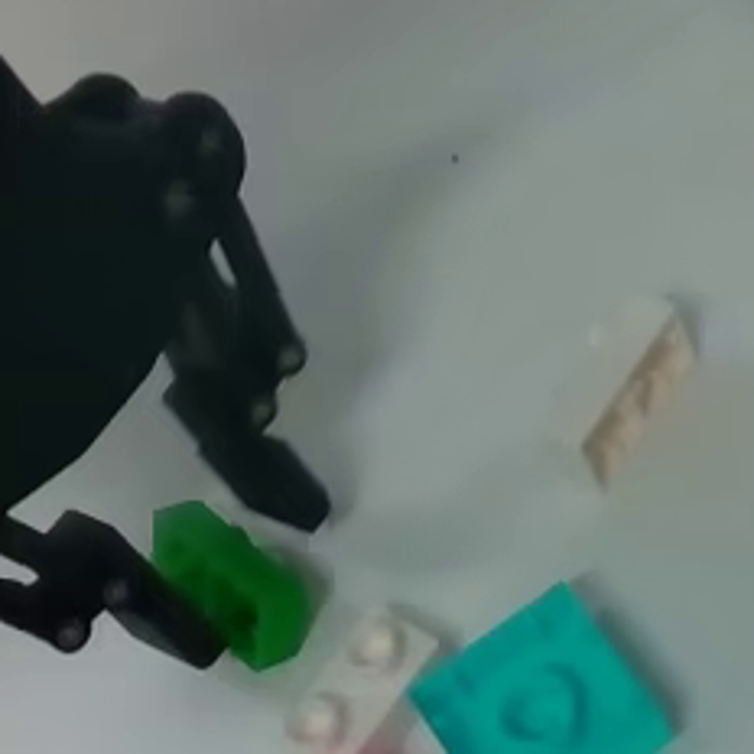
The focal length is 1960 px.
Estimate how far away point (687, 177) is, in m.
0.37
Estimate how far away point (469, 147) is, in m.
0.39
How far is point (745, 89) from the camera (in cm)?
37.3
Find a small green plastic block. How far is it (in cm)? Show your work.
Pixel: (235, 583)
Edge pixels: (170, 508), (301, 648)
Span in pixels = sqrt((301 - 170)**2 + (648 - 508)**2) = 192 px
Actual span ~ 3.5 cm
Distance = focal length * actual span / span in pixels = 1960 * 3.5 / 192 = 35.7 cm
